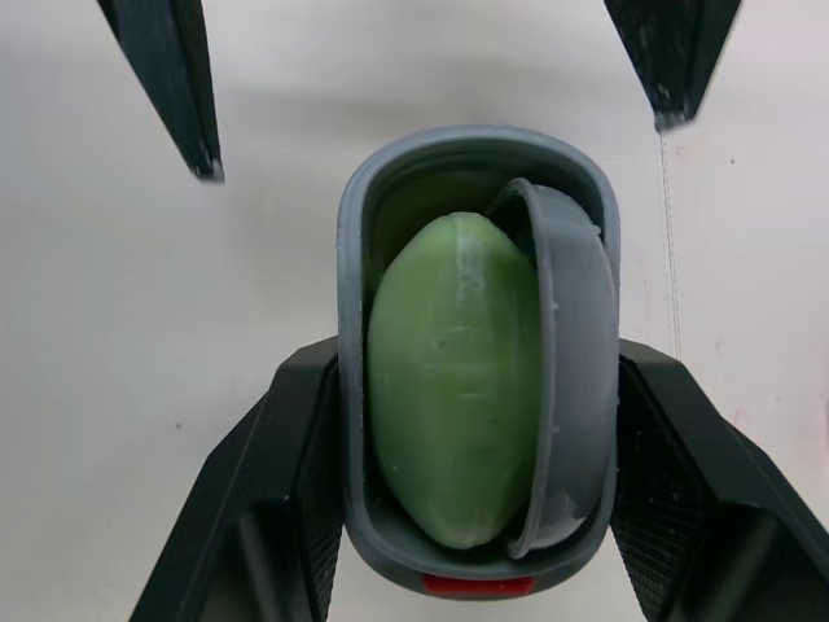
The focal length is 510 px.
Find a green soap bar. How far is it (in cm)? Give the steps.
Location: (456, 323)
Opposite edges: (454, 214), (454, 547)
Apparent span = 547 - 214 = 333 px
True span ≈ 4.4 cm
Depth = focal length × true span / apparent span = 510 × 4.4 / 333 = 6.7 cm
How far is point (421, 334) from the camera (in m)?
0.064
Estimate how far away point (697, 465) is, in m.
0.058
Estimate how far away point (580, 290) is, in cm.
6.0
